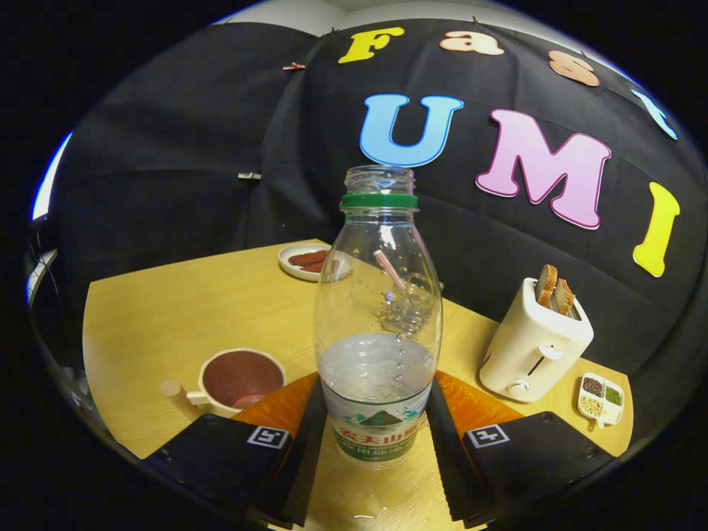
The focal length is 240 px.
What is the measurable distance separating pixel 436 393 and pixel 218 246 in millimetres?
1089

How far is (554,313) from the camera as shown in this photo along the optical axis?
21.0 centimetres

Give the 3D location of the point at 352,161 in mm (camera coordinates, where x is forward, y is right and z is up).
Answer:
(723, -11, 391)

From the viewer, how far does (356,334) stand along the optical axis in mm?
90

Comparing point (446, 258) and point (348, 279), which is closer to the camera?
point (348, 279)

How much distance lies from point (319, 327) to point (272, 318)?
1.118ft

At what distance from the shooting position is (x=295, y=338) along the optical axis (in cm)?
36.0

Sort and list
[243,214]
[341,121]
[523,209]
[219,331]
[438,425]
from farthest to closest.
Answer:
1. [243,214]
2. [341,121]
3. [523,209]
4. [219,331]
5. [438,425]

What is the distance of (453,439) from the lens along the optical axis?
0.064m

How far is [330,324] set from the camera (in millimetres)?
96

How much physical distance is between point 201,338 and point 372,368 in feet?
1.138

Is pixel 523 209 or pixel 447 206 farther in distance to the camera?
pixel 447 206

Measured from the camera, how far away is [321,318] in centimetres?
10.0

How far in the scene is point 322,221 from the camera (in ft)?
2.873

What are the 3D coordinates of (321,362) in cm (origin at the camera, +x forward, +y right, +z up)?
(10.2, -1.6, -5.0)

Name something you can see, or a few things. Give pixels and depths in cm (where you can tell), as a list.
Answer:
- wooden table [153,324]
- striped straw [389,272]: 8.8 cm
- clear plastic bottle [377,318]
- cream toaster [535,342]: 20.3 cm
- orange coaster [484,406]: 8.3 cm
- cream cup [241,379]

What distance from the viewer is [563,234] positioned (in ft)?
1.284

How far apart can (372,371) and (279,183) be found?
1.014m
